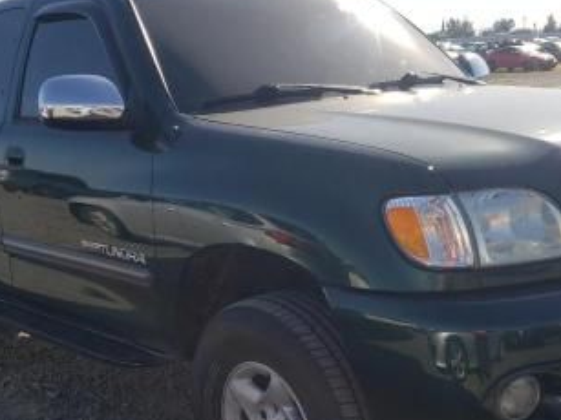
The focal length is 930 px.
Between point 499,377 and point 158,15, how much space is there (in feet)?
7.02

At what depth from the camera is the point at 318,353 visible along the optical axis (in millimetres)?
2681

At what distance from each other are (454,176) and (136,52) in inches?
61.3

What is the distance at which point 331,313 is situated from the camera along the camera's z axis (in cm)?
269

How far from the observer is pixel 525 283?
101 inches

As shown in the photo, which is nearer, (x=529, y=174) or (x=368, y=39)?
(x=529, y=174)

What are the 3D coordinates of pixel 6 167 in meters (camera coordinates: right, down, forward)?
(-1.22, -0.19, 4.20)

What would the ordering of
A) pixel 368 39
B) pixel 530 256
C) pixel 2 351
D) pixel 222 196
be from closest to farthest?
pixel 530 256, pixel 222 196, pixel 368 39, pixel 2 351

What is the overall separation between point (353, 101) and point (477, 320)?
53.2 inches

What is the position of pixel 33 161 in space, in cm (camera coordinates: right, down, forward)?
(-105, -20, 401)

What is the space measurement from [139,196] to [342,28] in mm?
1300

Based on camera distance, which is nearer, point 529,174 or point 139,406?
point 529,174

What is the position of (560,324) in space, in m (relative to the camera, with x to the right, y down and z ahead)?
(0.75, 0.30, 2.44)

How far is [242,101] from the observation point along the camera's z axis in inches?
140

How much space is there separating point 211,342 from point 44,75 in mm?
1786

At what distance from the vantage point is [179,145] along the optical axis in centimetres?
329

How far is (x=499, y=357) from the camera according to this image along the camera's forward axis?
239 centimetres

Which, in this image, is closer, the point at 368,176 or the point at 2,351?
the point at 368,176

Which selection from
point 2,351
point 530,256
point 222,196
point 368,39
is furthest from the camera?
point 2,351

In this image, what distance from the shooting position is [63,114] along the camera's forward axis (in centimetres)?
348

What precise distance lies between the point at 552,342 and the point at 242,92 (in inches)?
65.1

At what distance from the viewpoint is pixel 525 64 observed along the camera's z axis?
1703 inches

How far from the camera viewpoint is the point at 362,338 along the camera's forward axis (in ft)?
8.44
